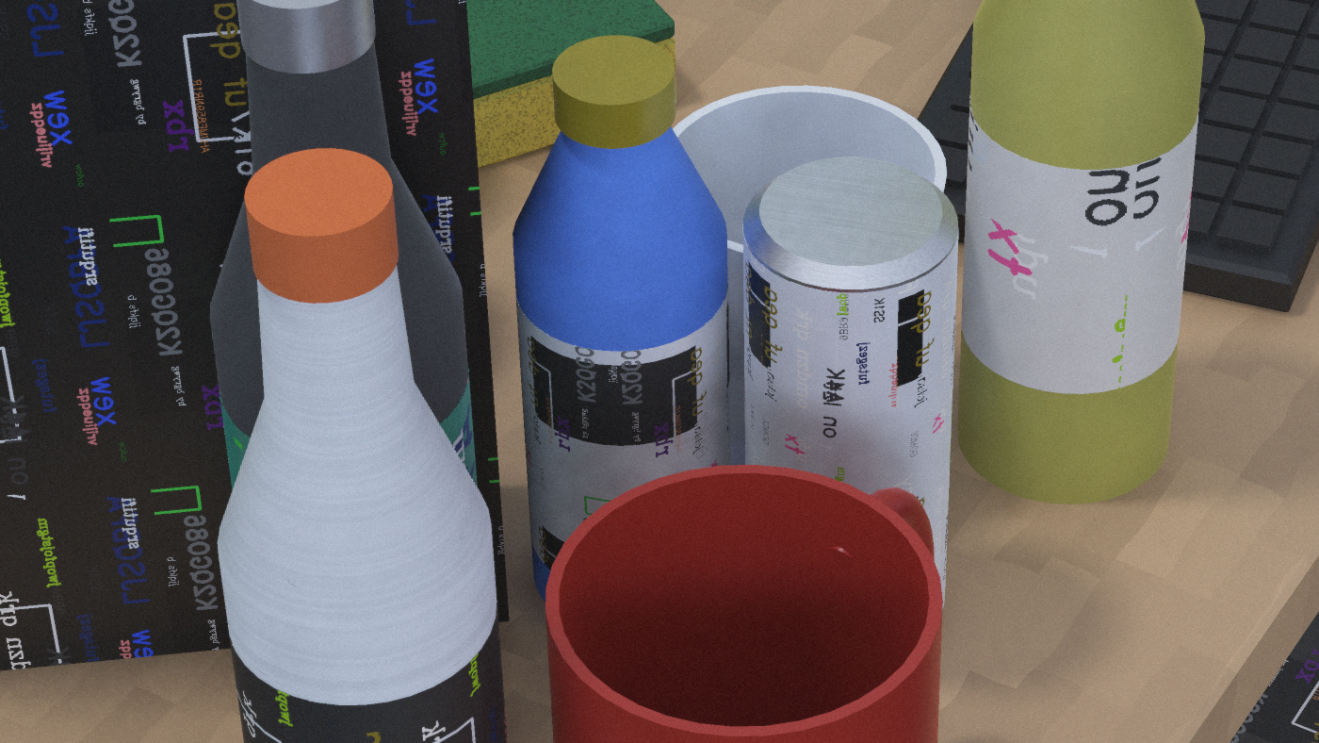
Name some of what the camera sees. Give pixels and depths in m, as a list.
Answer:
- bottle (350, 492): 0.740 m
- can (853, 329): 0.857 m

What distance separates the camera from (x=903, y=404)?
2.875 feet

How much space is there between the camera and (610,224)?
0.87 metres

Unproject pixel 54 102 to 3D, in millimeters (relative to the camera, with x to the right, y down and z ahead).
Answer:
(-142, -63, 829)

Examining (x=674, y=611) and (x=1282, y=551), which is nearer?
(x=674, y=611)

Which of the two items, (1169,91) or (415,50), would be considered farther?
(1169,91)

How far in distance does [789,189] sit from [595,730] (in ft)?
0.54

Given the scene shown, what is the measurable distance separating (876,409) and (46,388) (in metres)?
0.21

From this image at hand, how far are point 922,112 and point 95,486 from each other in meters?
0.32

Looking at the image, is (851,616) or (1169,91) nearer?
(851,616)

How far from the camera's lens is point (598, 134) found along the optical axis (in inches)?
33.75

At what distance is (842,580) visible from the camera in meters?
0.84

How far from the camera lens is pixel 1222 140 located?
1.09m

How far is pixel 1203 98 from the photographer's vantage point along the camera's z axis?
3.624ft

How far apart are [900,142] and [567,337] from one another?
12.8 cm

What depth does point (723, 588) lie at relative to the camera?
849 millimetres

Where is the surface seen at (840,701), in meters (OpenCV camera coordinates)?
(0.044, 0.080, 0.863)

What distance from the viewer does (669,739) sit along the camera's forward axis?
76.5 centimetres
